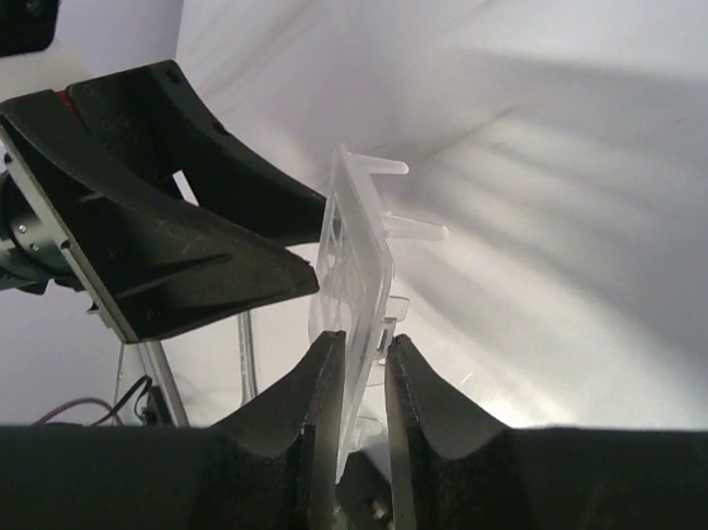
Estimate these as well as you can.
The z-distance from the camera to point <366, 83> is 0.271 meters.
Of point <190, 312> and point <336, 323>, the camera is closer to point <336, 323>.
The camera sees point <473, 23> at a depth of 0.206 meters.
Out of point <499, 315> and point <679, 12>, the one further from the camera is point <499, 315>.
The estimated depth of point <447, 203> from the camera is 0.213 meters.
